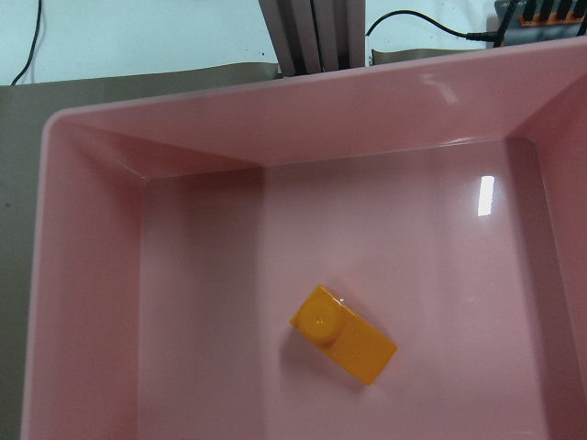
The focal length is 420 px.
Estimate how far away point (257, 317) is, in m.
0.307
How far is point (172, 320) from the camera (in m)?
0.316
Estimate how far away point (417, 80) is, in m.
0.236
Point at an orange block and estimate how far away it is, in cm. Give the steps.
Position in the image: (326, 323)
Edge pixels: (328, 355), (358, 316)
Span in pixels = √((358 − 328)² + (355 − 316)²) = 49 px
True span ≈ 3.0 cm
Depth = focal length × true span / span in pixels = 420 × 3.0 / 49 = 25.7 cm
